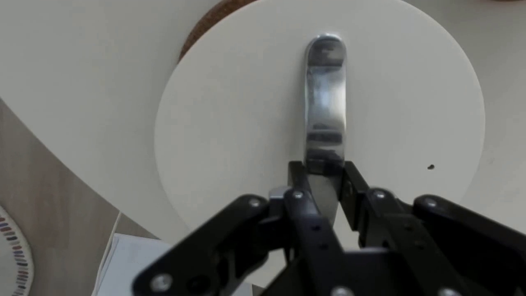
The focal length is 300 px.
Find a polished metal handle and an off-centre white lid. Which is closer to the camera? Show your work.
Polished metal handle: pixel (326, 60), depth ≈ 16.0 cm
Off-centre white lid: pixel (229, 126), depth ≈ 18.8 cm
Depths: 16.0 < 18.8
Answer: polished metal handle
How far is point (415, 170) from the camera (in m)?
0.199
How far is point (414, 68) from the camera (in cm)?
17.0
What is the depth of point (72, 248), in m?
1.310
